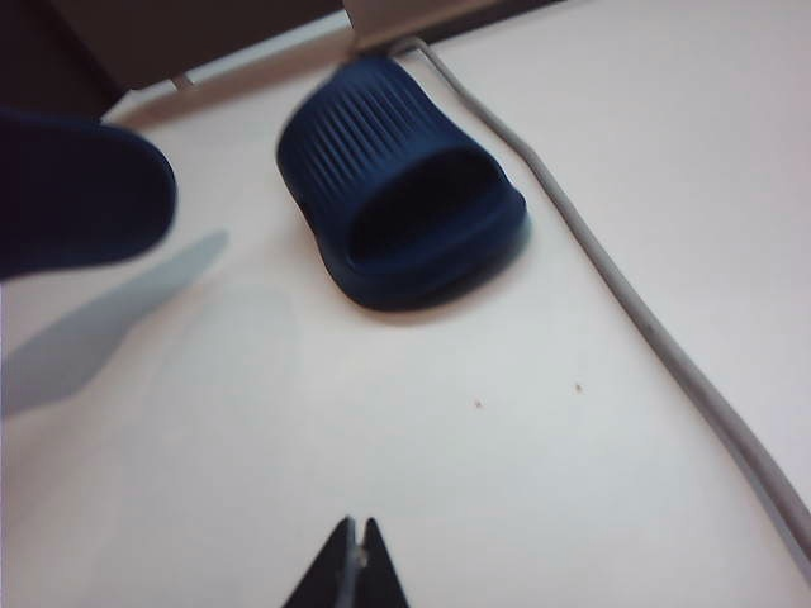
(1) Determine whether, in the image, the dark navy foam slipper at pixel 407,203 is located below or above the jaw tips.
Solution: Above
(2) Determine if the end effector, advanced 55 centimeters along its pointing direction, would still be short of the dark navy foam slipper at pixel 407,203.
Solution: No
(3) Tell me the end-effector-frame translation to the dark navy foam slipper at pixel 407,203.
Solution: Right: 0.1 centimeters, then down: 4.1 centimeters, then forward: 24.5 centimeters
